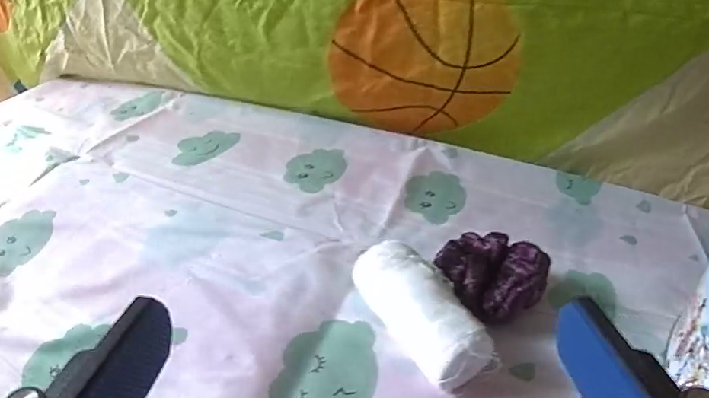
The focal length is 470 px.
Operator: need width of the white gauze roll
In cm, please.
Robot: Around 3.4 centimeters.
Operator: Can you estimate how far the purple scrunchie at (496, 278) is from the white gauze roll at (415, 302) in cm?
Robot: Around 4.8 centimeters.
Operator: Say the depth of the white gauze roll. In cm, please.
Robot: Around 19.8 centimeters.
